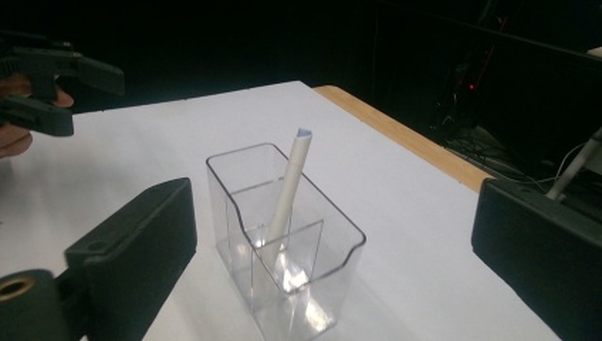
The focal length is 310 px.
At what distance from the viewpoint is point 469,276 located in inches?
12.29

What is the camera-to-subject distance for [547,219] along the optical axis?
0.068 meters

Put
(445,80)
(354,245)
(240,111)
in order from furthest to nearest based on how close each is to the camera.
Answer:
(445,80) → (240,111) → (354,245)

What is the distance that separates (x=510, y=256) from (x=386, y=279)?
0.777 ft

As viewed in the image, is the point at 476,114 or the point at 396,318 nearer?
the point at 396,318

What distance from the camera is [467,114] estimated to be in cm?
209.1

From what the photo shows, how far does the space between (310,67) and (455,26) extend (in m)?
0.562

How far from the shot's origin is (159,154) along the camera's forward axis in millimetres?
416

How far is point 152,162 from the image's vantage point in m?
0.399

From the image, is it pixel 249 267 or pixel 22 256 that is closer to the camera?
pixel 249 267

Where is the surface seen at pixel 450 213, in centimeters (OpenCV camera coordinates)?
(19.0, 5.5, 38.8)

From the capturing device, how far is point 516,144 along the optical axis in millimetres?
1756

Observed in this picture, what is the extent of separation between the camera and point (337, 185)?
16.05 inches

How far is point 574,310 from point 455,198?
38.2 centimetres

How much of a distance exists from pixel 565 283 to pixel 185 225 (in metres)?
0.090

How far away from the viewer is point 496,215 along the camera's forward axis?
80mm

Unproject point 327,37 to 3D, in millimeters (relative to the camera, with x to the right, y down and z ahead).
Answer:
(106, -527, 1225)

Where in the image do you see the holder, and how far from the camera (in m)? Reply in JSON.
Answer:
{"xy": [284, 240], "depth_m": 0.243}
